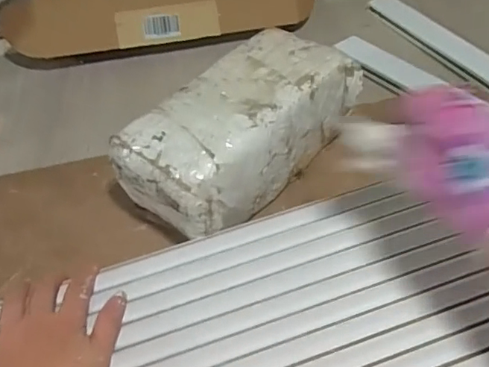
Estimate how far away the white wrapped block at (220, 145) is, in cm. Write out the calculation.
Edges: (140, 206), (348, 57)
Physical size ≈ 25.2 cm
Size in the image = √((348 - 140)² + (206 - 57)²) = 256 px
Focal length ≈ 520 px
Depth = focal length · physical size / size in the image = 520 · 25.2 / 256 = 51.2 cm
